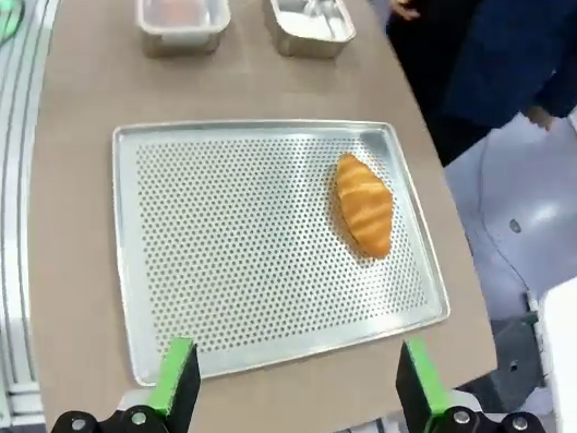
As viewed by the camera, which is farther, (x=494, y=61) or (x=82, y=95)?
(x=494, y=61)

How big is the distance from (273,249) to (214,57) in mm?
309

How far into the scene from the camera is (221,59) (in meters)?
0.562

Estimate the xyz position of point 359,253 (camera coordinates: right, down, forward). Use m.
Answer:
(0.091, 0.047, 0.503)

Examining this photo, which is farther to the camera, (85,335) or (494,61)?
(494,61)

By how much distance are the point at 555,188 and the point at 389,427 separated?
6.223 feet

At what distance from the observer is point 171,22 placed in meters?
0.526

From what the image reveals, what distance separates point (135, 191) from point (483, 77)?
0.622m

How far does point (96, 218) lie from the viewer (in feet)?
1.379

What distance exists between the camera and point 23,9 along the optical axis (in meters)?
0.645

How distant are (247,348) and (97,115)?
35.1 cm

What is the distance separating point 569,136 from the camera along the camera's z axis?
8.237 feet

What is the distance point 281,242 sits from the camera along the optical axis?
478mm

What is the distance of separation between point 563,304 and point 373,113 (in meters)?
0.496

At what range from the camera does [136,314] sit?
1.296ft

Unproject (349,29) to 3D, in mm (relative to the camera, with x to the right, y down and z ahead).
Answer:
(98, -307, 596)

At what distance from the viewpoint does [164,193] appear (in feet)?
1.495

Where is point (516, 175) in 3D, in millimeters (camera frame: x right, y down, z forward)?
(1337, -260, 2055)

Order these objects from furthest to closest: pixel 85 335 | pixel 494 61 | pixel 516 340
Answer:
pixel 516 340 → pixel 494 61 → pixel 85 335

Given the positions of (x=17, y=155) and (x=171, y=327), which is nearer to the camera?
(x=171, y=327)

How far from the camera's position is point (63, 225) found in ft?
1.329

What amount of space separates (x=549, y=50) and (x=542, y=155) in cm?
213.2

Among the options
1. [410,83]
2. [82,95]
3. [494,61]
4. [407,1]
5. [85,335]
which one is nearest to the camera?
[85,335]
